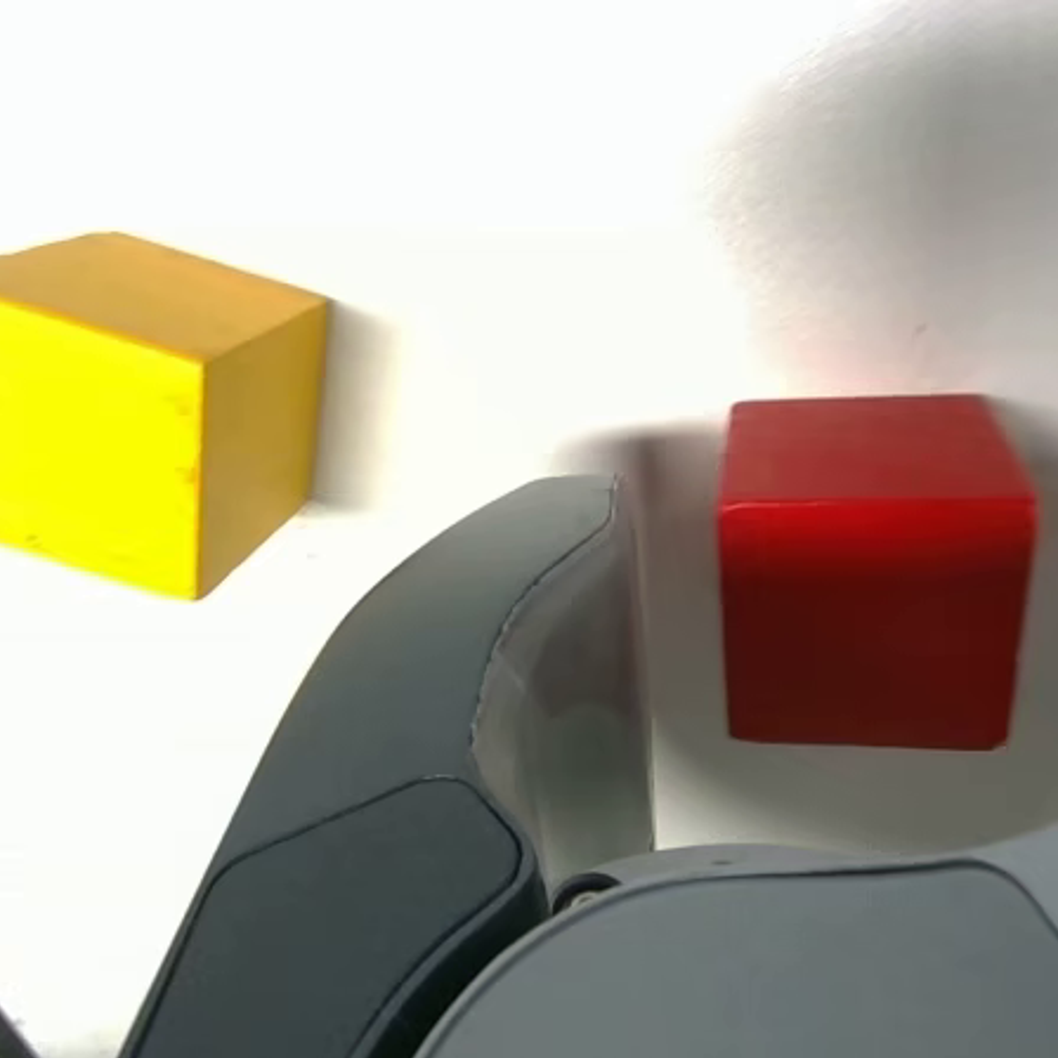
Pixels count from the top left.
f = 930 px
### Suppose the planner flips the frame vertically. Which side, left or right, holds the yellow cube at (126, 383)?
left

### If a pointer moved straight across the picture from left to right, would it pass the yellow cube at (126, 383) before the red cube at (877, 518)?
yes

